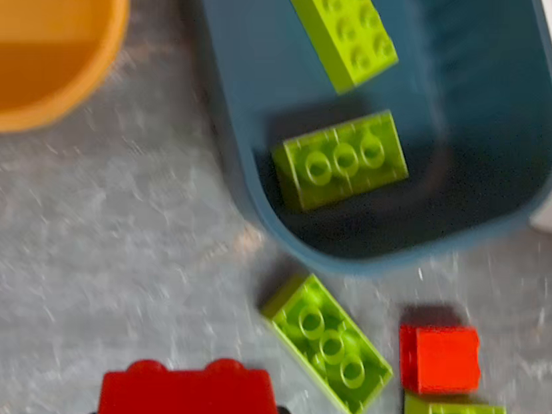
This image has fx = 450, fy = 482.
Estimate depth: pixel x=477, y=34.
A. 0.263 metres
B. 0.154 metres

A.

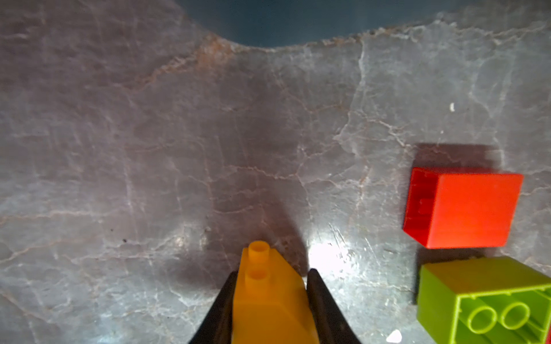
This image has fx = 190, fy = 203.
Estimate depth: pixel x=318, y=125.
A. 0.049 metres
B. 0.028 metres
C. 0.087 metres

C.

